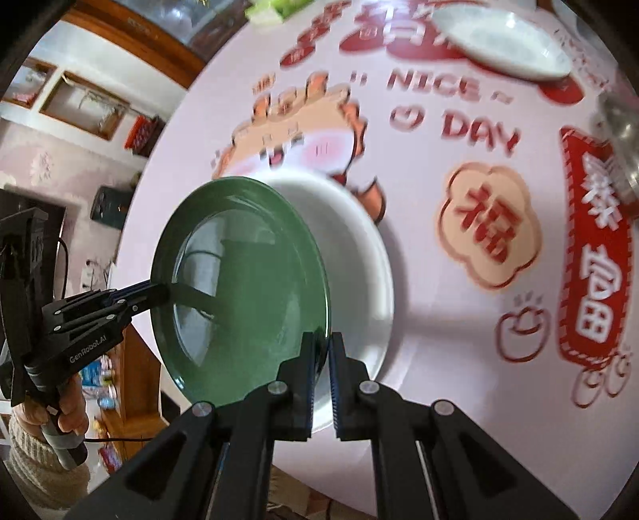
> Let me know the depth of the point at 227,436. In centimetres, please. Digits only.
6.1
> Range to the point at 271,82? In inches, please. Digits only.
9.8
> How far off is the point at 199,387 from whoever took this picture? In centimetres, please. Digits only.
16.4
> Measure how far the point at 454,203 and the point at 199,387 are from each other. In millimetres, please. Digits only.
241
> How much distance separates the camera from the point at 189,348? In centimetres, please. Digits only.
17.6
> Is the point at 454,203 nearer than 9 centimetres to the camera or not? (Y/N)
N.
